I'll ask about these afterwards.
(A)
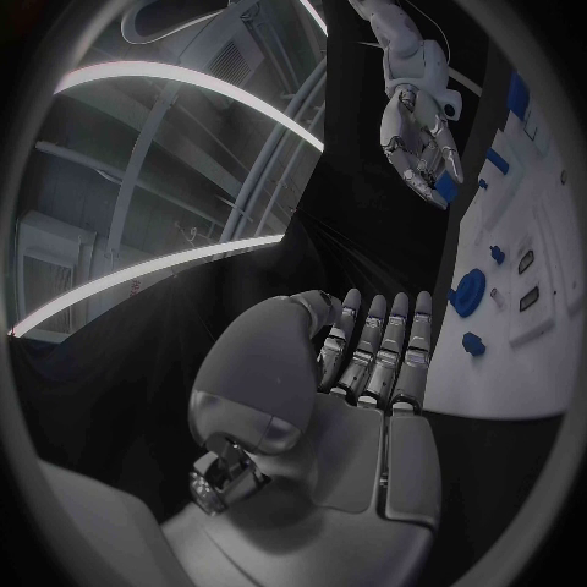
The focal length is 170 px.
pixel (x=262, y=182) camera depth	2.4 meters
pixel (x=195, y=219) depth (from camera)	2.1 meters
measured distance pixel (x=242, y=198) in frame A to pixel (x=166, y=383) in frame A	2.4 meters
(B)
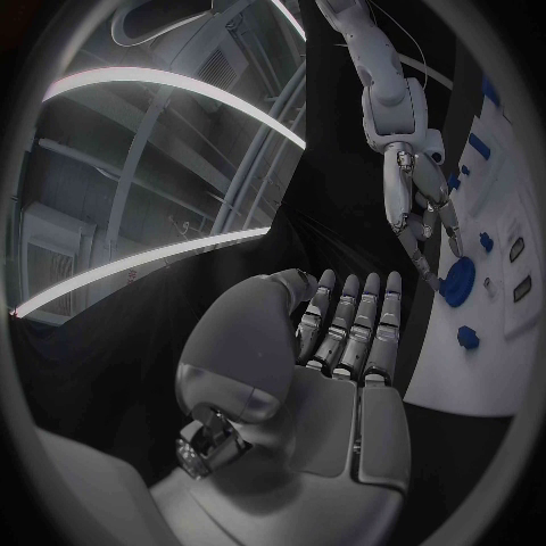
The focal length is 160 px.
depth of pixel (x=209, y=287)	0.8 meters
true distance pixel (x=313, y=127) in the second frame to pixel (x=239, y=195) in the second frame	1.6 meters
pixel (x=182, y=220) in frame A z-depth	2.0 meters
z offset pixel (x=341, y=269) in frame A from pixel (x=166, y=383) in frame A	0.8 meters
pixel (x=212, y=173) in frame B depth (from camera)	2.0 meters
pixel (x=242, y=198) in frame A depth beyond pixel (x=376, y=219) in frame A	1.2 meters
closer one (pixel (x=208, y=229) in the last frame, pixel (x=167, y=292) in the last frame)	pixel (x=167, y=292) in the last frame
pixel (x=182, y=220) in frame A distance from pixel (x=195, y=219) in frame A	0.2 meters
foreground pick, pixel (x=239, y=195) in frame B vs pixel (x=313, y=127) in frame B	pixel (x=313, y=127) in frame B
